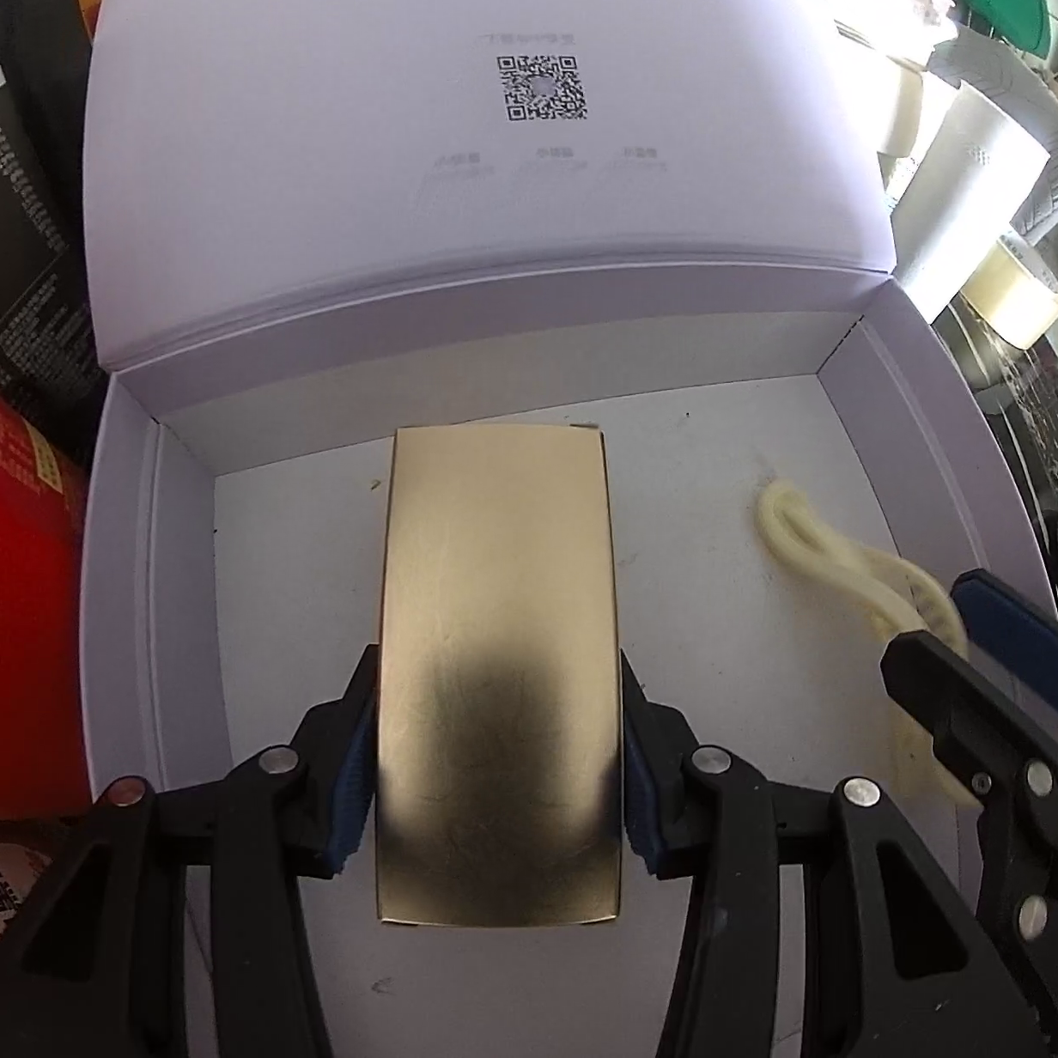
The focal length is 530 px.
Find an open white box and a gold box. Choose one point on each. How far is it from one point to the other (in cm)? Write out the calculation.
Open white box: pixel (166, 561), depth ≈ 11.0 cm
Gold box: pixel (498, 629), depth ≈ 9.4 cm
Gap in the image plane ≈ 8.0 cm
Depth gap = 11.0 − 9.4 = 1.6 cm
Total distance = √(gap in the image plane² + depth gap²) = √(8.0² + 1.6²) = 8.2 cm
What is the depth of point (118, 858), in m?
0.048
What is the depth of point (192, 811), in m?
0.065
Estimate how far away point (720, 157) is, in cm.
9.7
